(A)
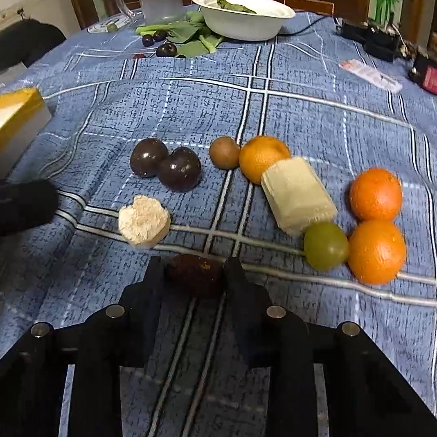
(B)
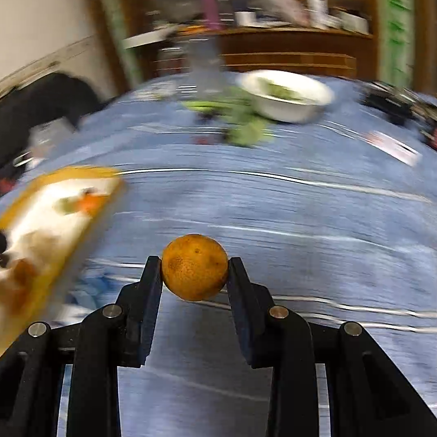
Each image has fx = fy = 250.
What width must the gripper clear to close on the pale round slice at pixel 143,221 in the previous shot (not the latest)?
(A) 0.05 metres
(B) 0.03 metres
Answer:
(B)
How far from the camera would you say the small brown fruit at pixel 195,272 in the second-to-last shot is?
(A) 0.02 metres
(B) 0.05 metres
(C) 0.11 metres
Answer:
(C)
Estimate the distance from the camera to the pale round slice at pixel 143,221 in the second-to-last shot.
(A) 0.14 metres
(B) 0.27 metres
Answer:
(A)
